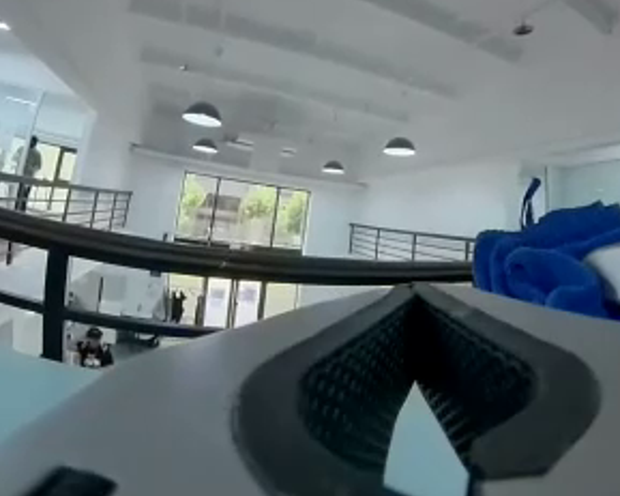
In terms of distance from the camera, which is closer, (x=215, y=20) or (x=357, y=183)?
(x=215, y=20)

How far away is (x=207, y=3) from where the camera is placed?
11.102 ft

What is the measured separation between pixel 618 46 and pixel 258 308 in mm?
8365

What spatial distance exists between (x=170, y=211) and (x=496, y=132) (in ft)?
21.25

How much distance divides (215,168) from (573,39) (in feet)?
22.31

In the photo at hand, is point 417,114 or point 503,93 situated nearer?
point 503,93

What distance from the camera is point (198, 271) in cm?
90.8

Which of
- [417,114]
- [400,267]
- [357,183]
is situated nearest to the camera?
[400,267]

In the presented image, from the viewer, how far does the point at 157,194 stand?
6583 millimetres

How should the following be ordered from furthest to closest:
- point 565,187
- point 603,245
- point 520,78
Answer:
1. point 565,187
2. point 520,78
3. point 603,245

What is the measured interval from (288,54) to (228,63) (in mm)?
1164

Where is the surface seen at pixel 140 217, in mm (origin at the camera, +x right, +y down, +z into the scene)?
(-3595, -465, 6637)

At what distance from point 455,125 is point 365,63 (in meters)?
2.03

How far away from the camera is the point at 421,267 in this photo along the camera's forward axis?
1131 mm

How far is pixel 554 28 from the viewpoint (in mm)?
2703

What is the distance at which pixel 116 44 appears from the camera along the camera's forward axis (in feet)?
12.31

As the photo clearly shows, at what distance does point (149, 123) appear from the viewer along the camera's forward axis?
6.08 meters

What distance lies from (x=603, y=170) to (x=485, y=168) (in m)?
2.05

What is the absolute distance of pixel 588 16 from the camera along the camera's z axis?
7.123ft

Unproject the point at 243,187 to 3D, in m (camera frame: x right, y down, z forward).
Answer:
(-1.422, -1.221, 6.773)

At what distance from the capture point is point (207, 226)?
690.0 cm

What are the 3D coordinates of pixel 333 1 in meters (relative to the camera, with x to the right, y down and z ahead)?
(0.246, -2.911, 3.072)
